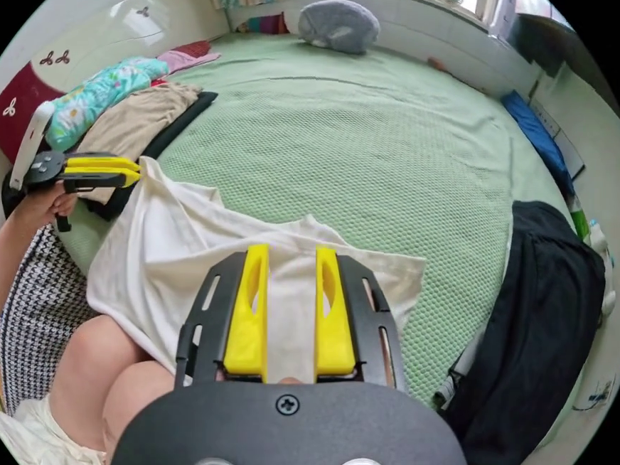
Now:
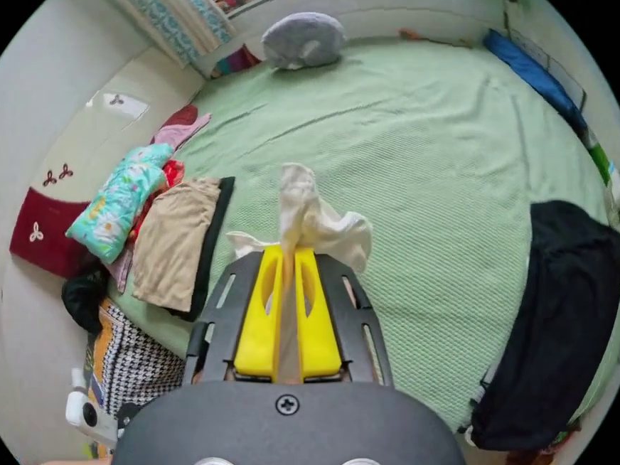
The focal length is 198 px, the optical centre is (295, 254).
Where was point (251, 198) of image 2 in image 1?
[225, 113]
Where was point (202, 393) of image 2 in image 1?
on the gripper
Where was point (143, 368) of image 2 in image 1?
[49, 288]
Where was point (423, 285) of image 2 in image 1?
[392, 228]
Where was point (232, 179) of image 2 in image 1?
[214, 95]
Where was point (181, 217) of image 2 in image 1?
[146, 111]
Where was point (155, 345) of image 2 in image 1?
[68, 263]
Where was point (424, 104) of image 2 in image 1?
[427, 104]
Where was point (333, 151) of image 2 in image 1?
[327, 100]
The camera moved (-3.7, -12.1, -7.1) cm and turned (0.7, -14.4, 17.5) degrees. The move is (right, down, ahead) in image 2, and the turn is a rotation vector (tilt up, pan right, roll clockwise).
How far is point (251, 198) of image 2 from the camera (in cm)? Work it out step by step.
Same point in image 1: (225, 113)
Lens distortion: too large to triangulate
Estimated depth ≈ 47.4 cm
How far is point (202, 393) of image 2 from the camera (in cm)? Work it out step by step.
Same point in image 1: it moves with the camera, so can't triangulate
Estimated depth ≈ 4.5 cm
